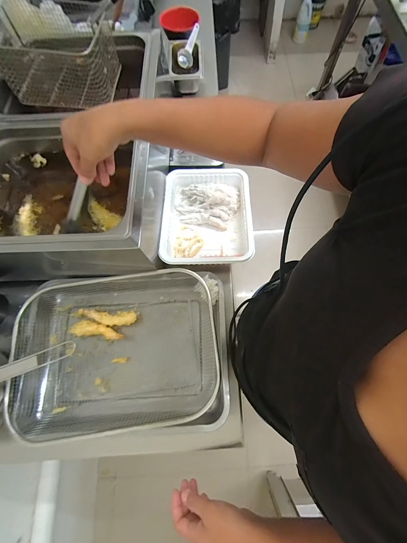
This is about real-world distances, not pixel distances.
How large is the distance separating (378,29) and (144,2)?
46.75 inches

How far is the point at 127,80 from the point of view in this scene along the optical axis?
0.626 m

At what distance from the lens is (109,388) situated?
484 mm

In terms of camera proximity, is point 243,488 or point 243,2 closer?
point 243,488

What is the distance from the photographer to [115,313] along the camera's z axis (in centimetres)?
51.9

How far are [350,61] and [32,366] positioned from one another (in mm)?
2930

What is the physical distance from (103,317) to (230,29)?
1946mm

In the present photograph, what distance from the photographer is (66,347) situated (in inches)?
20.51

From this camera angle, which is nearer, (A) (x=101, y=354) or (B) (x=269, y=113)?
(B) (x=269, y=113)

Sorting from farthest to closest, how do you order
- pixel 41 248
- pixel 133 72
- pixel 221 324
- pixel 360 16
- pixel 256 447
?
pixel 360 16
pixel 256 447
pixel 133 72
pixel 221 324
pixel 41 248

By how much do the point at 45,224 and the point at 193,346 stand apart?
0.386 metres

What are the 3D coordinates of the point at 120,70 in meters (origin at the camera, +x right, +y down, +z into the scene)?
(-0.199, -0.497, 0.605)

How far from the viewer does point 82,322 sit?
51.0cm

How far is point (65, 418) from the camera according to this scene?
47.1 centimetres

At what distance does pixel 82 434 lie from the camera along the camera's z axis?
40.9cm

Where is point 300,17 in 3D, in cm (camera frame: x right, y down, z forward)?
(82.2, -212.6, 192.5)

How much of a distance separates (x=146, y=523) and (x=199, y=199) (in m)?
1.548

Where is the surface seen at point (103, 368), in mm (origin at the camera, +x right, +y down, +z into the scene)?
(-199, 196, 500)

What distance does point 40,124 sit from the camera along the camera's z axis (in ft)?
1.669

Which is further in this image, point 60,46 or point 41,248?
point 60,46

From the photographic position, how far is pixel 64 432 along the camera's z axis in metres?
0.433

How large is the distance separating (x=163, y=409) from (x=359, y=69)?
1.864 metres

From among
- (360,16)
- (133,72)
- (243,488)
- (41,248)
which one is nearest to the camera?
(41,248)
